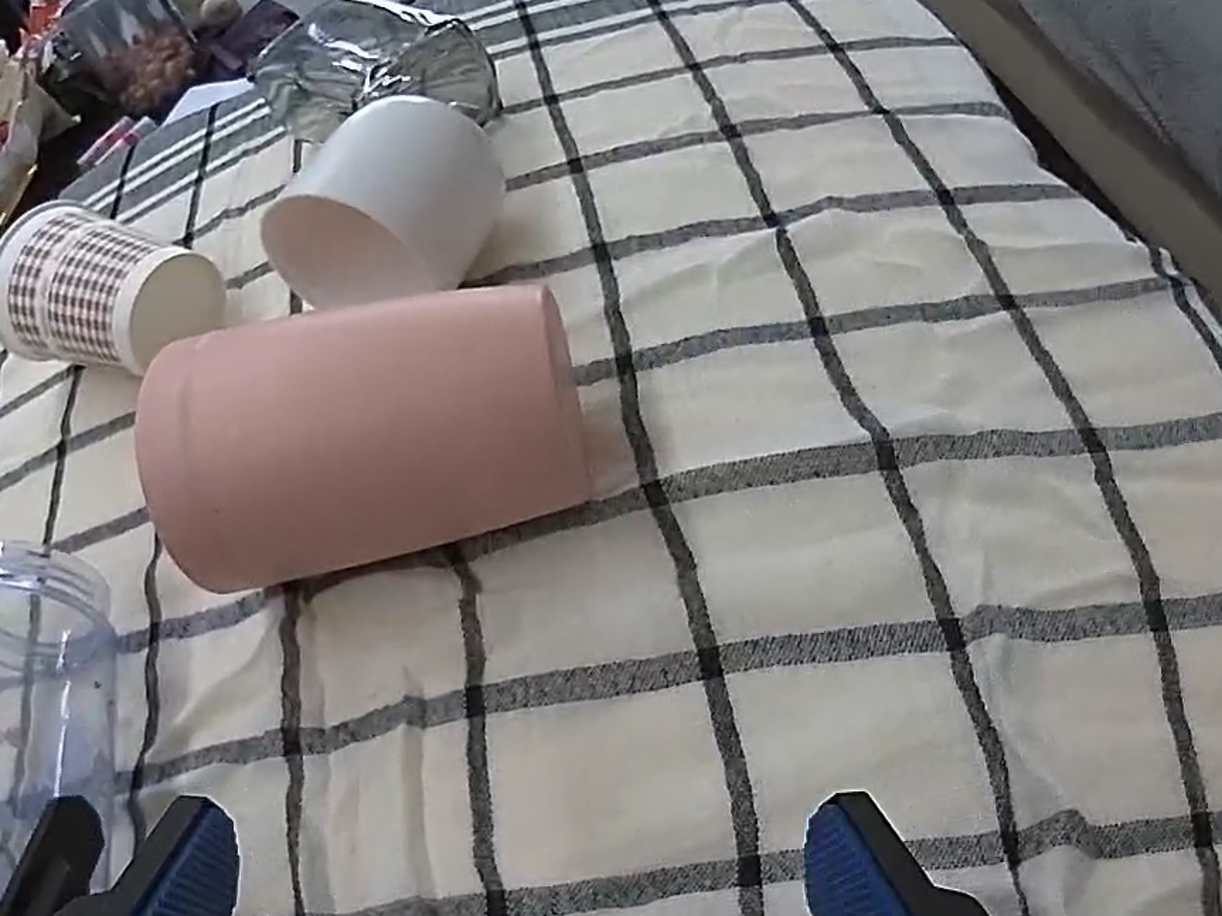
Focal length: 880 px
Question: If the white cup located at 392,205 had to go to where the pink cup located at 353,436 is, what would the move be in the camera's left/right, up/down and forward/back directions?
Answer: left 0.1 centimeters / down 7.7 centimeters / back 4.1 centimeters

Question: Is the 5 centimeters finger gap wide enough to fit the pink cup located at 353,436?
Answer: no

